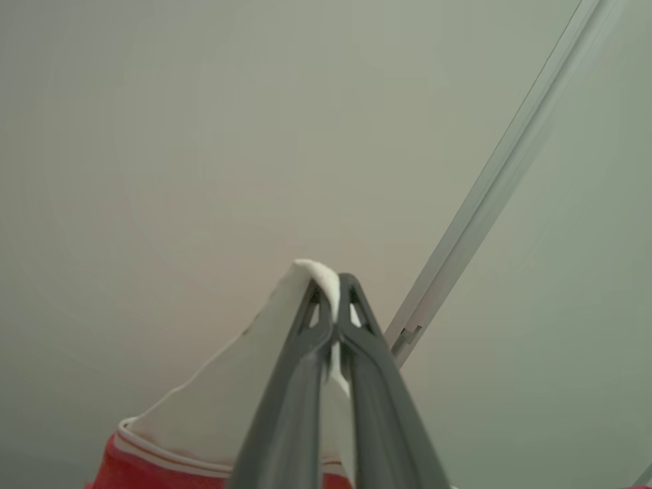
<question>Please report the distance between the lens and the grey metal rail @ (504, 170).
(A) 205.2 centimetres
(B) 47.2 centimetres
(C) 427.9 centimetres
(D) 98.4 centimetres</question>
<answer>B</answer>
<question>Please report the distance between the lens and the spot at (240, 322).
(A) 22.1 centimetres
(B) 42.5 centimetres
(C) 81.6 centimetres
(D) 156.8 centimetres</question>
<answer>B</answer>
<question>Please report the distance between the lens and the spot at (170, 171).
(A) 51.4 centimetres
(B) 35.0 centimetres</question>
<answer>B</answer>
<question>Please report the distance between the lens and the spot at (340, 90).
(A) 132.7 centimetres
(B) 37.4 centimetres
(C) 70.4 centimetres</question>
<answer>B</answer>
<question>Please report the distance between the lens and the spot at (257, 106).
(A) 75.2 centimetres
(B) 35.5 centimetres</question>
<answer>B</answer>
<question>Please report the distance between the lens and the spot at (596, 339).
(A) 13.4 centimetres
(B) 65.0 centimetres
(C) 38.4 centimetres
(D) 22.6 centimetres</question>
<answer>B</answer>
